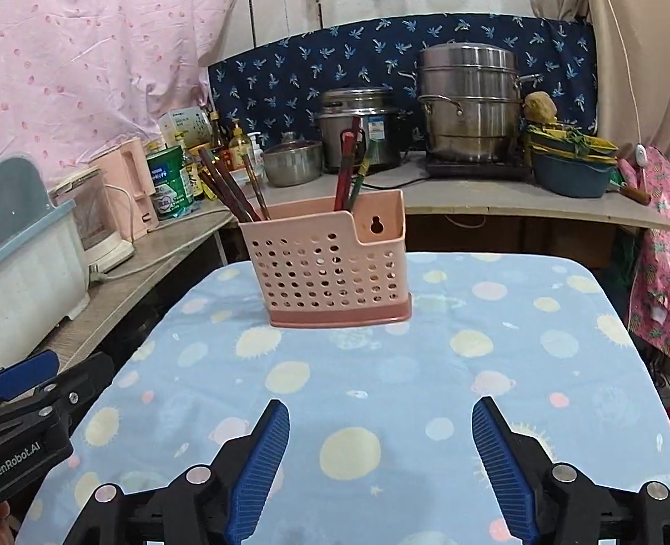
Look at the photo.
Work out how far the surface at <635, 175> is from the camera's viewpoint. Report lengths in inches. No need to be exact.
The surface at <635, 175> sits about 30 inches away.
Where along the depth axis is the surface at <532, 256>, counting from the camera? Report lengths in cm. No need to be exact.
49 centimeters, roughly.
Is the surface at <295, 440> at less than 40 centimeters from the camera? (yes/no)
Yes.
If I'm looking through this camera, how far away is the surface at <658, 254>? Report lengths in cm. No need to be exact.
I'd estimate 59 centimeters.
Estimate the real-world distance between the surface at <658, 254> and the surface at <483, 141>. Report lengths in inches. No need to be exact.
Best guess: 22 inches.
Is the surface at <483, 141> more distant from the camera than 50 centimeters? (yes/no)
Yes.
